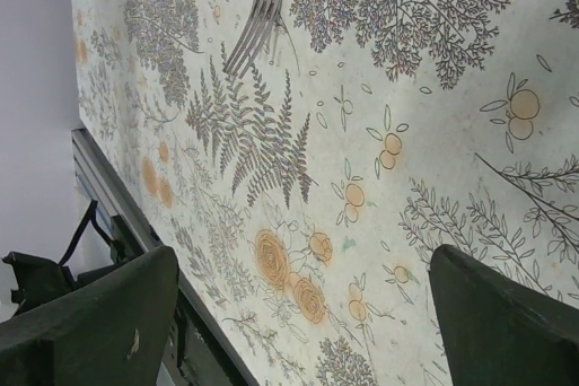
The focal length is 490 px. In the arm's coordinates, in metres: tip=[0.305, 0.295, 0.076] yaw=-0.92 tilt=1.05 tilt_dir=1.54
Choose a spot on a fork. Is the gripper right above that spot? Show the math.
Fork: at (266, 6)
Spot straight below the gripper: (451, 210)
Gap right in the image ≈ -0.126 m
Gap up in the image ≈ 0.082 m
Image right, in the arm's axes = (cos(yaw), sin(yaw)) = (cos(-0.92), sin(-0.92)) = (0.606, -0.796)
Image up, in the arm's axes = (-sin(yaw), cos(yaw)) = (0.796, 0.606)
Move = gap right × image right + gap up × image up = -0.126 × (0.606, -0.796) + 0.082 × (0.796, 0.606) = (-0.011, 0.150) m
Target = tip + move = (0.305, 0.295) + (-0.011, 0.150) = (0.294, 0.445) m
Length of the move = √((-0.011)² + 0.150²) = 0.150 m
Lined up (within 0.02 m)? 0.150 ≥ 0.02, so no
